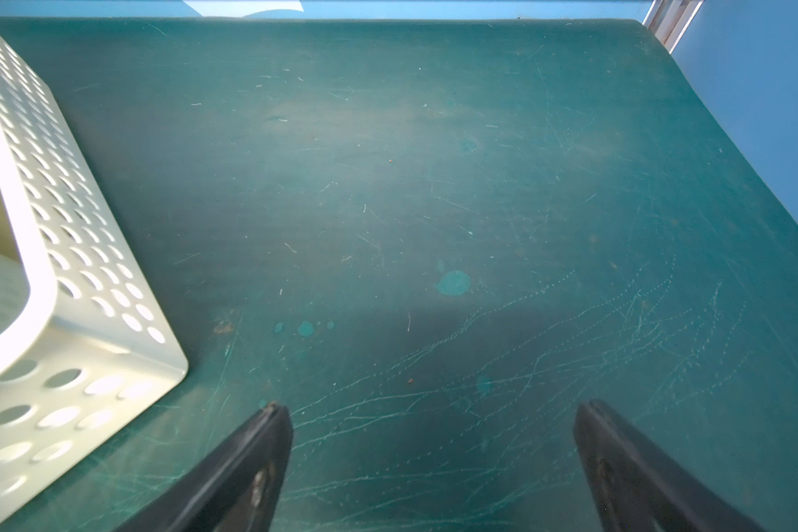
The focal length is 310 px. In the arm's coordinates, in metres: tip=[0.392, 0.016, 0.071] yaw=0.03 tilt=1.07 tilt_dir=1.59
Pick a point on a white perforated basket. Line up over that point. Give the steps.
White perforated basket: at (106, 375)
Going straight down, the gripper lands at: (424, 449)
Offset right in the picture ≈ -0.128 m
Offset up in the picture ≈ 0.020 m
Picture right, in the arm's axes = (cos(yaw), sin(yaw)) = (cos(0.03), sin(0.03)) = (1.000, 0.030)
Picture up, in the arm's axes = (-sin(yaw), cos(yaw)) = (-0.030, 1.000)
Move = offset right × picture right + offset up × picture up = -0.128 × (1.000, 0.030) + 0.020 × (-0.030, 1.000) = (-0.129, 0.016) m
New position = tip + move = (0.392, 0.016) + (-0.129, 0.016) = (0.263, 0.032) m
Distance to move = √((-0.129)² + 0.016²) = 0.130 m
Lined up to begin with (within 0.02 m)? 0.130 ≥ 0.02, so no
